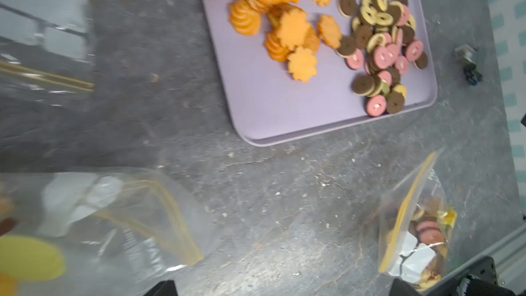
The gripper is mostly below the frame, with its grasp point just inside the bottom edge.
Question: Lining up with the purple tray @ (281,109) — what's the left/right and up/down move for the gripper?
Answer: 0.1 centimeters right, 2.0 centimeters up.

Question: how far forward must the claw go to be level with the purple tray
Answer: 23.4 centimeters.

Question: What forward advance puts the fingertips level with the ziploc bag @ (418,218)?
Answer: 18.0 centimeters.

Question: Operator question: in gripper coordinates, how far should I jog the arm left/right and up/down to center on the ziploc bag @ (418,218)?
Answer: 18.8 centimeters right, 10.5 centimeters down.

